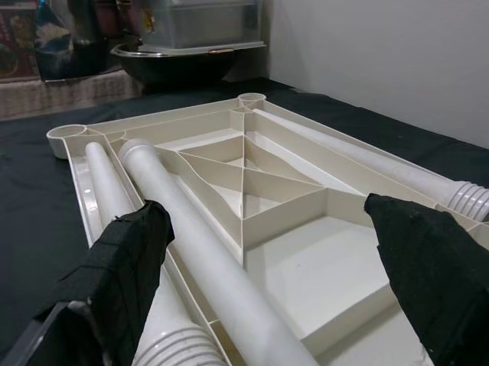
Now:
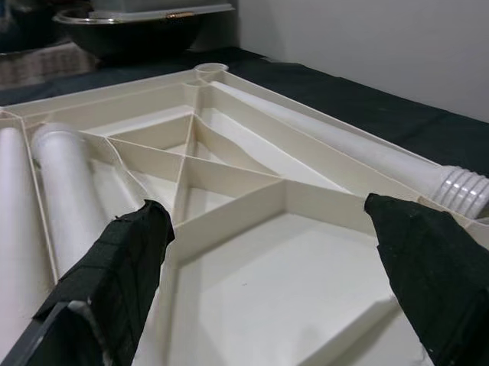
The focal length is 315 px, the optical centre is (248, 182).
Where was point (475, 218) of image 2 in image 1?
[482, 221]
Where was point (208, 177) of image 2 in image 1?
[263, 185]
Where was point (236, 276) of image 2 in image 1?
[293, 258]
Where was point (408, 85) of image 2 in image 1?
[425, 116]
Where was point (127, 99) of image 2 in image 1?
[184, 122]
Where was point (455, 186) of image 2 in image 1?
[465, 196]
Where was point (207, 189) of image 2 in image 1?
[259, 196]
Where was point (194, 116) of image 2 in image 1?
[245, 137]
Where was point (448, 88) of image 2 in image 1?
[460, 119]
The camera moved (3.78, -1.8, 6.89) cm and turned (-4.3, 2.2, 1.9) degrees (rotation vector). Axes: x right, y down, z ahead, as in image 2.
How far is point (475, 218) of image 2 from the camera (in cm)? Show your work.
Match in image 1: (482, 221)
Lens distortion: small
Without the rotation = (482, 221) rotated by (4.3, -2.2, -1.9) degrees = (463, 189)
Parallax in y = 189 − 218 = -29 px
Pixels from centre = 189 − 182 = 7 px
Depth = (focal length × move down − pixels from centre × move ahead) ÷ parallax = (315 × (-1.8) − 7 × 6.89) ÷ (-29) = (-567 − 48.23) ÷ (-29) = -615.23 ÷ (-29) = 21.2 cm
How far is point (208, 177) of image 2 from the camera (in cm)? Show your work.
Match in image 1: (263, 185)
Lens distortion: small
Without the rotation = (263, 185) rotated by (4.3, -2.2, -1.9) degrees = (251, 161)
Parallax in x = 251 − 208 = 43 px
Pixels from centre = 251 − 248 = 3 px
Depth = (focal length × move right − pixels from centre × move ahead) ÷ parallax = (315 × 3.78 − 3 × 6.89) ÷ 43 = (1190.7 − 20.67) ÷ 43 = 1170.03 ÷ 43 = 27.2 cm
